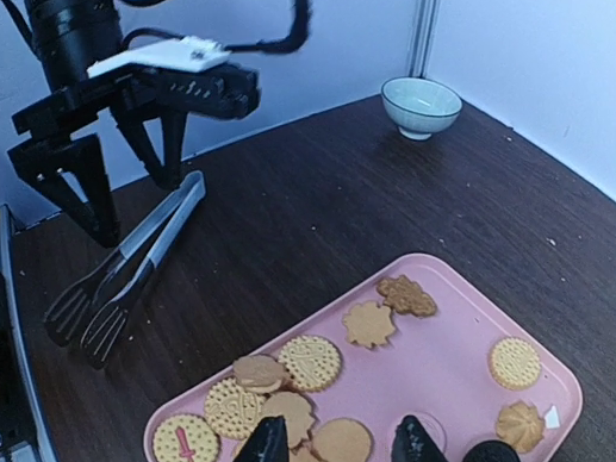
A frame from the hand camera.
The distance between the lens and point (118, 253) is 35.8 cm.
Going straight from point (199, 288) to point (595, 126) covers 57.2 cm.
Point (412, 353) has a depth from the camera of 31.6 cm.
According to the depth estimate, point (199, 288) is 36.1 cm from the camera.
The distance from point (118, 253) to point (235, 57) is 30.0 cm.
